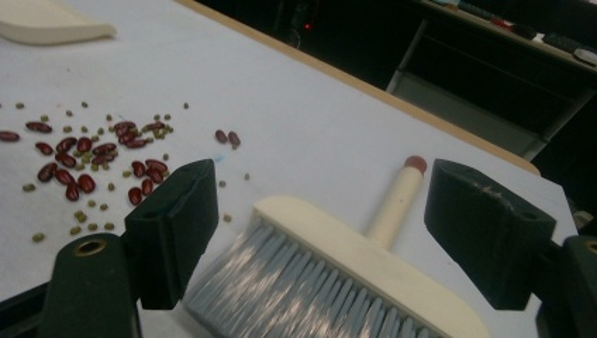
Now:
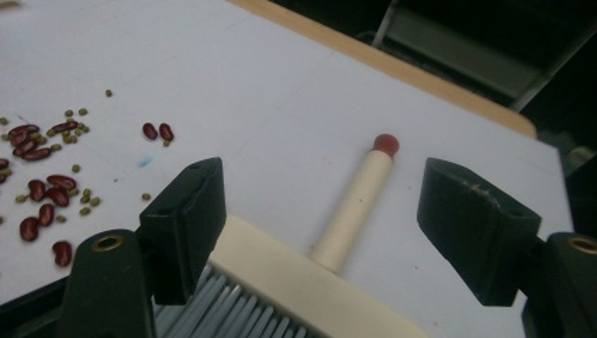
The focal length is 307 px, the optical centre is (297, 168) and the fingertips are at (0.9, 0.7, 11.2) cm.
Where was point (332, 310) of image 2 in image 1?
[389, 275]
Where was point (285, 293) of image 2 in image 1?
[347, 257]
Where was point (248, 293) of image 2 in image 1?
[303, 250]
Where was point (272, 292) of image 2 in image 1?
[334, 254]
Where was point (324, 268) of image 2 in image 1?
[378, 245]
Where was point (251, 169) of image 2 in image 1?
[303, 173]
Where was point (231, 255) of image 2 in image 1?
[296, 224]
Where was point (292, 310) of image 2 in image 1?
[355, 272]
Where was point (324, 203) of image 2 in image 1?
[368, 203]
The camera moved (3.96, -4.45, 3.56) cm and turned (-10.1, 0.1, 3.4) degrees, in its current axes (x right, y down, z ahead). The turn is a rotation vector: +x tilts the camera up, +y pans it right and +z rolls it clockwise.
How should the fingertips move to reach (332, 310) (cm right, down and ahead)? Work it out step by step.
Same point in image 1: (389, 275)
Lens distortion: small
With the camera's turn undone = (389, 275) rotated by (10.1, -0.1, -3.4) degrees = (389, 212)
Disparity in y = 212 - 310 = -98 px
Pixels from centre = 212 - 168 = 44 px
Depth = (focal length * move down - pixels from centre * move ahead) / disparity = (307 * (-4.45) - 44 * 3.56) / (-98) = (-1366.15 - 156.64) / (-98) = -1522.79 / (-98) = 15.5 cm
Right of the camera = (x - centre x) * depth / focal length = (332 - 297) * 15.5 / 307 = 1.8 cm
Down from the camera = (y - centre y) * depth / focal length = (310 - 168) * 15.5 / 307 = 7.2 cm
Offset = (right, down, depth) - fingertips = (1.8, 7.2, 15.5) - (0.9, 0.7, 11.2) = (0.9, 6.5, 4.3) cm
Is that point where the fingertips would close? no
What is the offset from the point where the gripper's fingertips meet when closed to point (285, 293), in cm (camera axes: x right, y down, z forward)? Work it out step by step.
Same point in image 1: (347, 257)
Lens distortion: small
With the camera's turn undone = (347, 257) rotated by (10.1, -0.1, -3.4) degrees = (348, 198)
Disparity in y = 198 - 293 = -95 px
Pixels from centre = 198 - 168 = 30 px
Depth = (focal length * move down - pixels from centre * move ahead) / disparity = (307 * (-4.45) - 30 * 3.56) / (-95) = (-1366.15 - 106.8) / (-95) = -1472.95 / (-95) = 15.5 cm
Right of the camera = (x - centre x) * depth / focal length = (285 - 297) * 15.5 / 307 = -0.6 cm
Down from the camera = (y - centre y) * depth / focal length = (293 - 168) * 15.5 / 307 = 6.3 cm
Offset = (right, down, depth) - fingertips = (-0.6, 6.3, 15.5) - (0.9, 0.7, 11.2) = (-1.5, 5.6, 4.3) cm
Is that point where the fingertips would close? no
